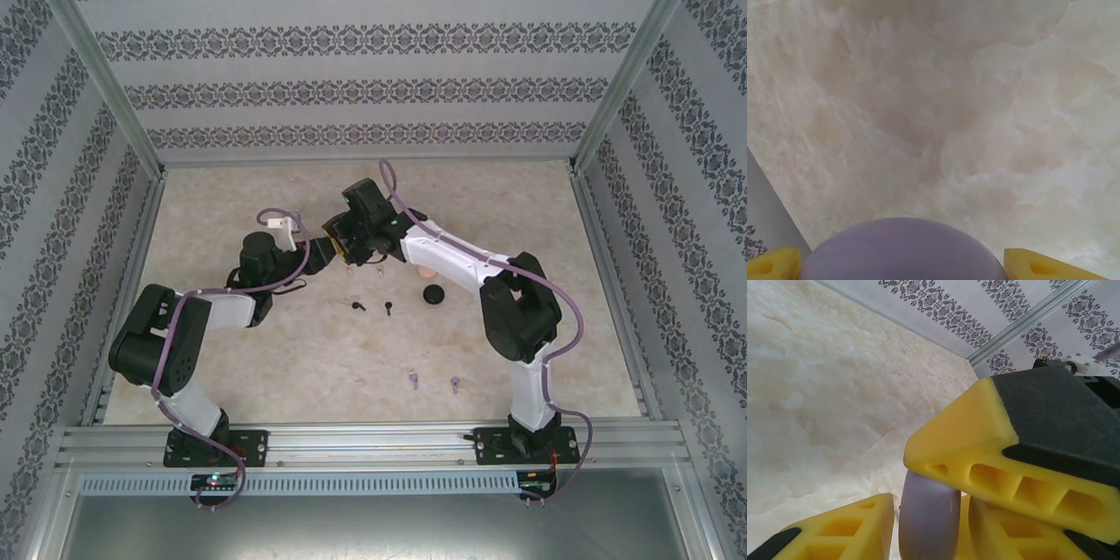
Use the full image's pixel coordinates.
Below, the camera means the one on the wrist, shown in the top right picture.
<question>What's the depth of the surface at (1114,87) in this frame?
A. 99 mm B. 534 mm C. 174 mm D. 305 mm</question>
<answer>C. 174 mm</answer>
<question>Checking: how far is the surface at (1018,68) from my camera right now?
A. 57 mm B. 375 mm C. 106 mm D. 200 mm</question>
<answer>D. 200 mm</answer>
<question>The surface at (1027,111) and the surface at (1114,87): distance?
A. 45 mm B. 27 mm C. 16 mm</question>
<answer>A. 45 mm</answer>
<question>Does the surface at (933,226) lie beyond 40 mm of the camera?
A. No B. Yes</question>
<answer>B. Yes</answer>
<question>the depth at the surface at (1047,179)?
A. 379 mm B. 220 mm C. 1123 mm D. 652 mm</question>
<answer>B. 220 mm</answer>
